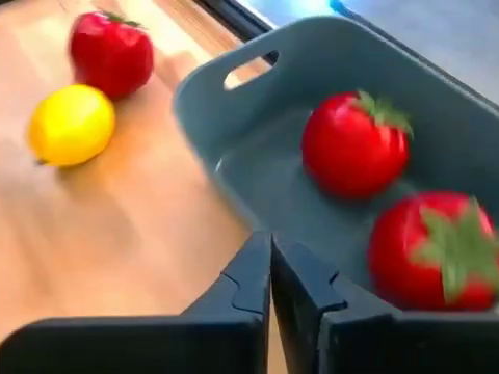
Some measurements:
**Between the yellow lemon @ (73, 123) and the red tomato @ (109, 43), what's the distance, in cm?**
7 centimeters.

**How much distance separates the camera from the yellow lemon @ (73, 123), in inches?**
9 inches.

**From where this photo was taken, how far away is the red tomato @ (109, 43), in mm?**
252 millimeters.

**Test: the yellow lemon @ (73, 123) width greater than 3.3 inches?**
No.

